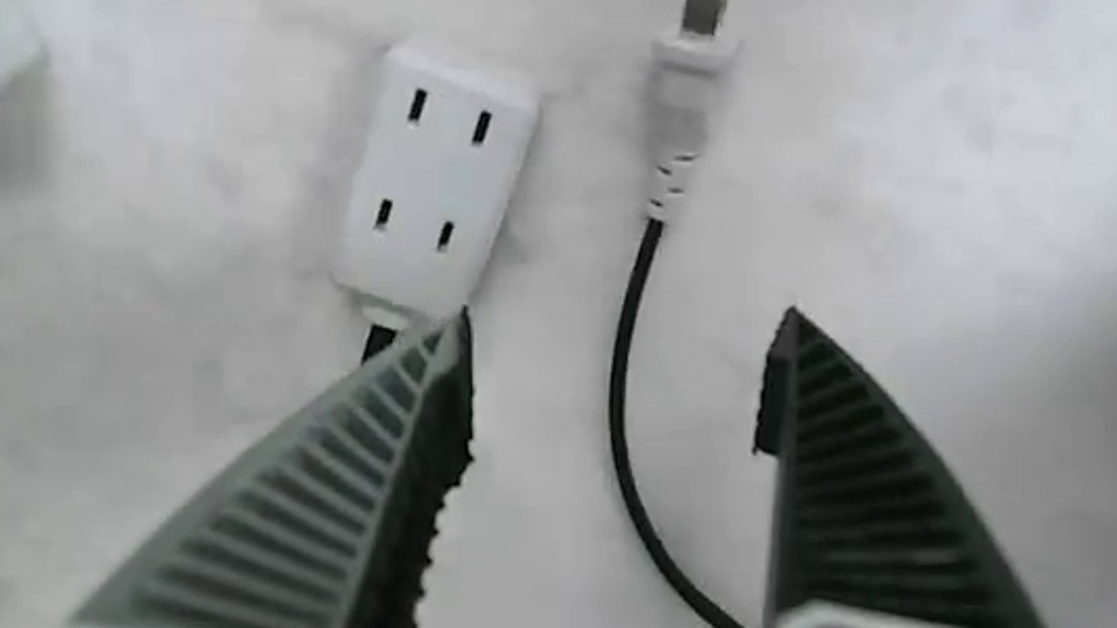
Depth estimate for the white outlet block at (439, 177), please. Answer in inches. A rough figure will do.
roughly 7 inches
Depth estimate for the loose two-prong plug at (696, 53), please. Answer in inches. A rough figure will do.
roughly 7 inches
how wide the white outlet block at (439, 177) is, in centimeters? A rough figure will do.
roughly 3 centimeters
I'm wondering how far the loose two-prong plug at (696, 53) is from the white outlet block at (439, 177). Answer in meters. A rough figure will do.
roughly 0.06 meters
